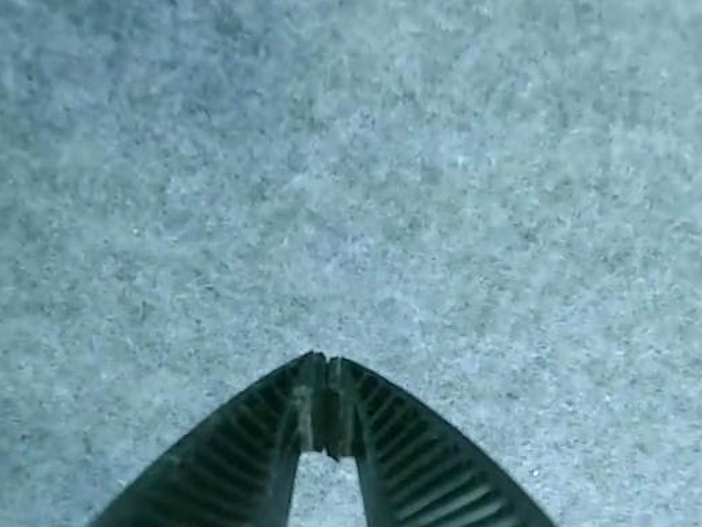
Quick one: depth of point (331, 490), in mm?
Around 211 mm.
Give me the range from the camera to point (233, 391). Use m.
Around 0.199 m.
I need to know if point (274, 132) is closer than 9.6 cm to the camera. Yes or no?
No.
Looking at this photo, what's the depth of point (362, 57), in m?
Around 0.170 m.
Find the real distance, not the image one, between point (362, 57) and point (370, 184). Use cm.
Around 3.5 cm.
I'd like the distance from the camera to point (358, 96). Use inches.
Around 6.8 in.
